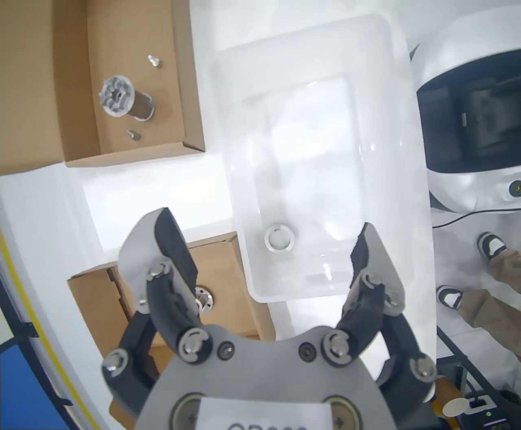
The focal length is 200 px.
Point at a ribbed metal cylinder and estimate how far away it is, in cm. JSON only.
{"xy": [121, 97], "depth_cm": 26.5}
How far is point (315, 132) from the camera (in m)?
0.294
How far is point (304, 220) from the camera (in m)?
0.317
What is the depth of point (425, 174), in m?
0.281
